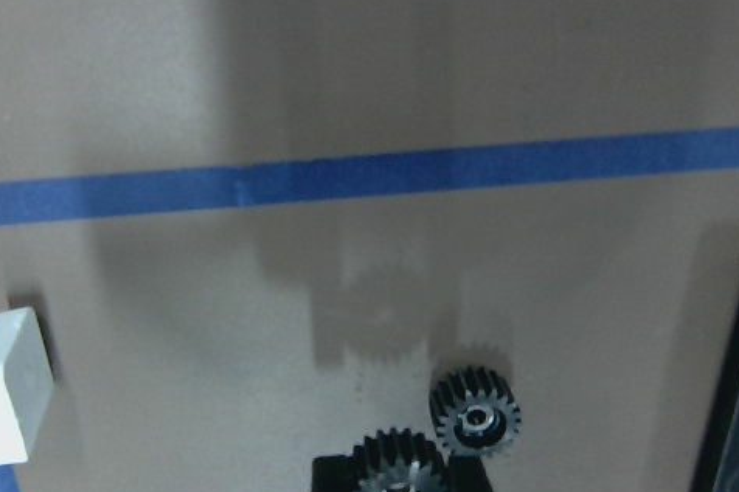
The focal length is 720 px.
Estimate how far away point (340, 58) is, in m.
0.15
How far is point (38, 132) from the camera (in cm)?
15.5
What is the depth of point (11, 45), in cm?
14.8
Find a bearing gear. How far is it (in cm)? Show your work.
Location: (401, 485)
Opposite edges: (357, 486), (447, 483)
Span in the image = sqrt((447 - 357)^2 + (486 - 483)^2) = 90 px
Actual span ≈ 1.9 cm
Distance = focal length * actual span / span in the image = 720 * 1.9 / 90 = 15.2 cm
